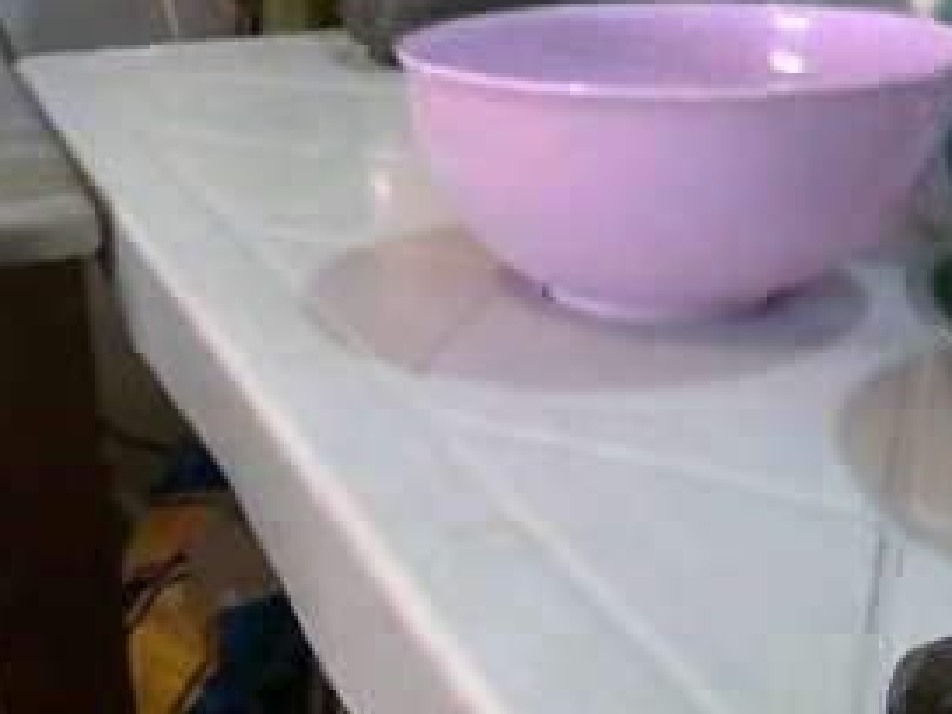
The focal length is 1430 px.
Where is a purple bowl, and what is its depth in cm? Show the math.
Pixel: (663, 159)
Edge pixels: (428, 159), (932, 159)
Size in pixels = 932 - 428 = 504 px
Real size ≈ 11.8 cm
Depth = focal length · real size / size in pixels = 1430 · 11.8 / 504 = 33.5 cm
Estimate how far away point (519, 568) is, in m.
0.257
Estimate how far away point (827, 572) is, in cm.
25.1
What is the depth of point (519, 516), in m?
0.273
